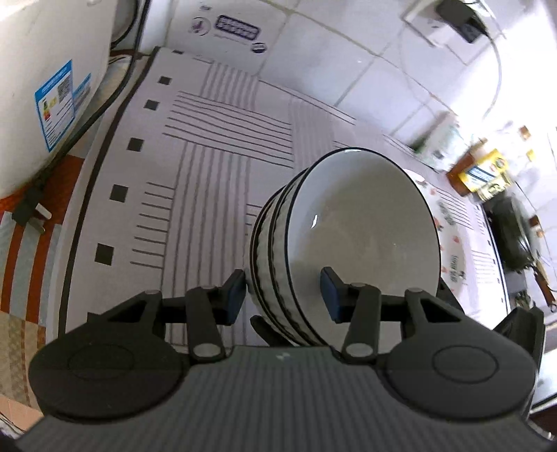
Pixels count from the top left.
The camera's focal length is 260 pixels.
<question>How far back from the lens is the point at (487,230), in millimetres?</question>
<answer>Maybe 582 millimetres.</answer>
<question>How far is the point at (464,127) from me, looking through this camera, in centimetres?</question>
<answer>The depth is 42.0 centimetres.</answer>
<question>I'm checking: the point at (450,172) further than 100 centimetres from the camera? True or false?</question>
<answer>False</answer>
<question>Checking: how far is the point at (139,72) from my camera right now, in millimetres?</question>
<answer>Approximately 258 millimetres.</answer>
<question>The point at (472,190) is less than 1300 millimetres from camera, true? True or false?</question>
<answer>True</answer>
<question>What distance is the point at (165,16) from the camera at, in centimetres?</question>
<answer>25.0 centimetres.</answer>
